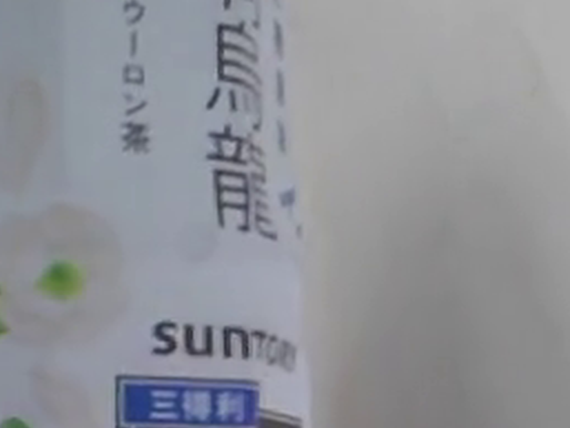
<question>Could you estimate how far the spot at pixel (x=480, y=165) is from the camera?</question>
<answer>24.2 centimetres</answer>
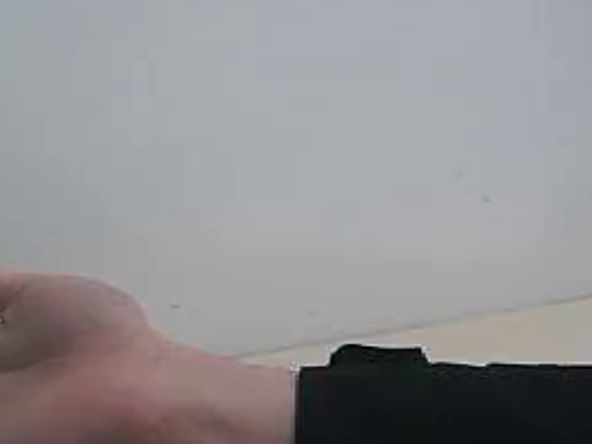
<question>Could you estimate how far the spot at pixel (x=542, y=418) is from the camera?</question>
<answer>30.6 centimetres</answer>
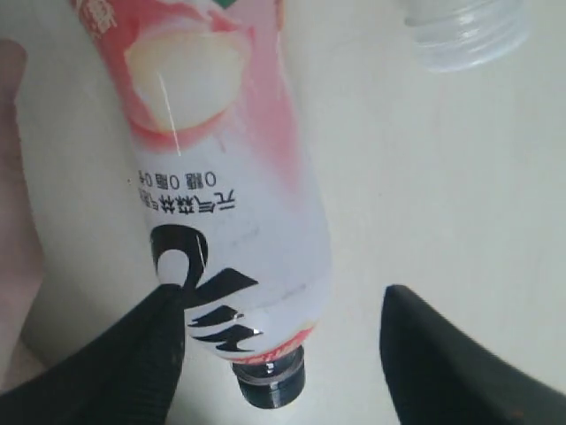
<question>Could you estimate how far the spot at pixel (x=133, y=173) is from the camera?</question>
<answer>17.7 centimetres</answer>
